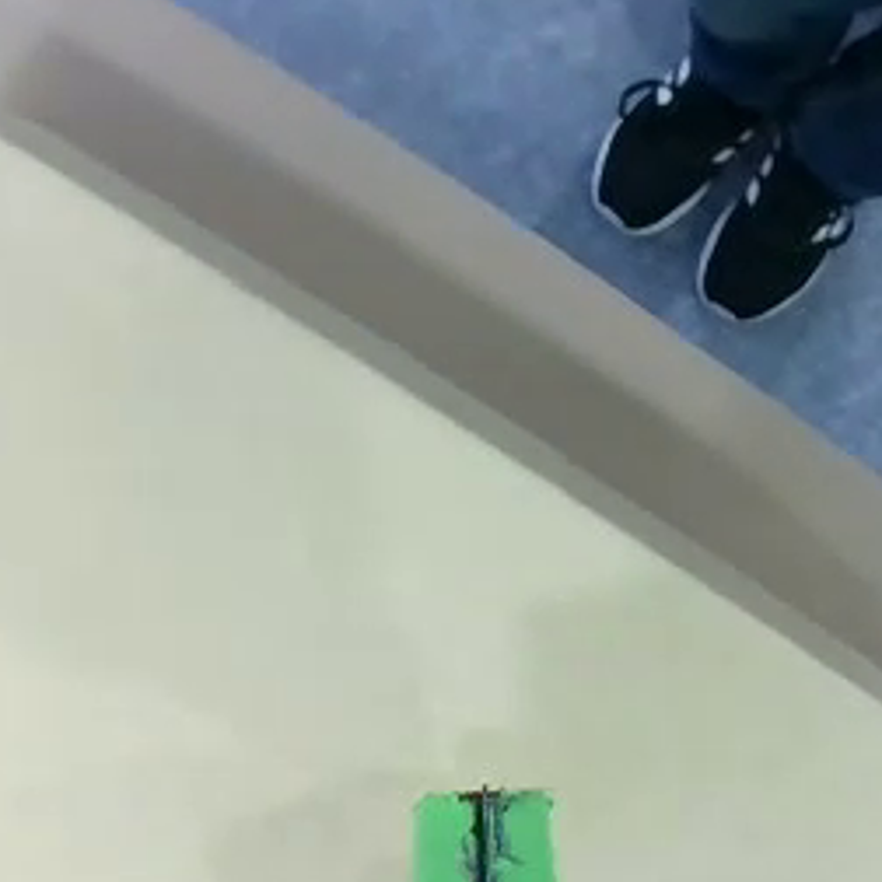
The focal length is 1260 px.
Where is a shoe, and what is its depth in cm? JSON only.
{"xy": [670, 141], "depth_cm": 107.8}
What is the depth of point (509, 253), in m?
0.282
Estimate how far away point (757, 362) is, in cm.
114.5
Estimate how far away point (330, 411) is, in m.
0.163
